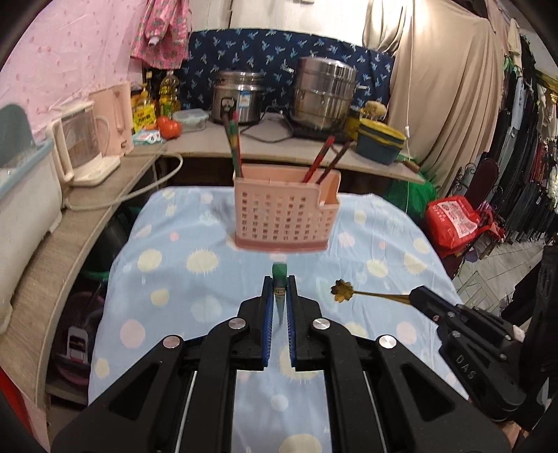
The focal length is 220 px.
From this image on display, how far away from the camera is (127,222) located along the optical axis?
0.615m

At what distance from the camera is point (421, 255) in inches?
17.26

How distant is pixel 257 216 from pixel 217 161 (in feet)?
1.745

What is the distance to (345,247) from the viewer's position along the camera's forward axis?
440 millimetres

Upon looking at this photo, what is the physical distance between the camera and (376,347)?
0.197ft

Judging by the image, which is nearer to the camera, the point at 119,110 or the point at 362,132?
the point at 119,110

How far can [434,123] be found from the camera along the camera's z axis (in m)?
0.942

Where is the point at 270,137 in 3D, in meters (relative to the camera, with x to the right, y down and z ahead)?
(-0.039, -0.363, 0.825)

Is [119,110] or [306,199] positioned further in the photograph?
[119,110]

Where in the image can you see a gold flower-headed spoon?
[344, 290]

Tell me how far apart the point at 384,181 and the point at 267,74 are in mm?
840

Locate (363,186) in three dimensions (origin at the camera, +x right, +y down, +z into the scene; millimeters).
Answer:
(389, -185, 935)

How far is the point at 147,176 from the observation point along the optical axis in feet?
2.052

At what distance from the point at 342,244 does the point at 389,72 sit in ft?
3.770

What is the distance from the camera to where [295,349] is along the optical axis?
0.068 meters

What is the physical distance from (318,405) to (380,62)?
1456 mm

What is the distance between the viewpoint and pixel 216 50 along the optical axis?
32.50 inches

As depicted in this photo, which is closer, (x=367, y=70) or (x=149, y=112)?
(x=149, y=112)
